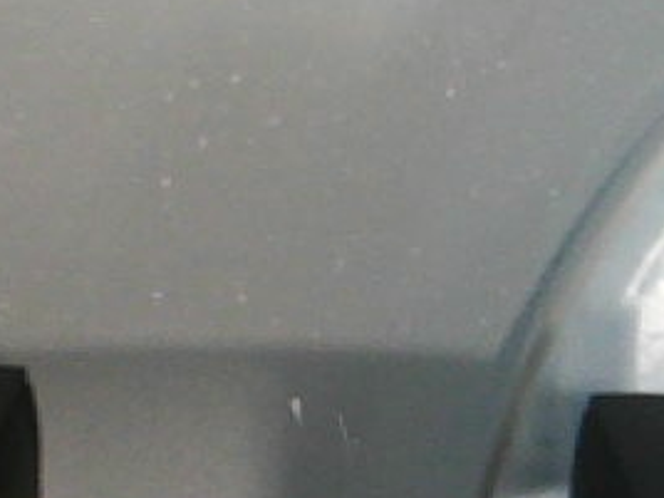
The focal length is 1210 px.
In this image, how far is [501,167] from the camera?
4.94 inches

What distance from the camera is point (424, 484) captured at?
5.37 inches

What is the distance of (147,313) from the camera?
0.413 feet

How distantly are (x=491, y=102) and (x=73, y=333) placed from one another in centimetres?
4.9

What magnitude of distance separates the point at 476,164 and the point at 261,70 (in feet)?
0.080

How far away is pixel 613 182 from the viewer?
0.418 feet

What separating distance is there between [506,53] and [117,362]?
0.168ft

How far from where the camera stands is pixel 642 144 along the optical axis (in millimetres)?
126

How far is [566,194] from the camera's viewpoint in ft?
0.418

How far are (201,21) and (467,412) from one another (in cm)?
5.1

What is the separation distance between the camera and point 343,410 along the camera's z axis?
0.434 feet

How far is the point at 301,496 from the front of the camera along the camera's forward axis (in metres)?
0.135

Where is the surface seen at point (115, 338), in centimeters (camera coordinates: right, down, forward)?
(-2.2, 0.9, 12.6)

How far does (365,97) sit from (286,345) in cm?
2.8

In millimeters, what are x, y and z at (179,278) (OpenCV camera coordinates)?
(-16, 3, 125)

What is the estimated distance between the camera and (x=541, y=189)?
12.7 cm

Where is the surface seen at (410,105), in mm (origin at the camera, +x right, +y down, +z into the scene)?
(8, -15, 122)
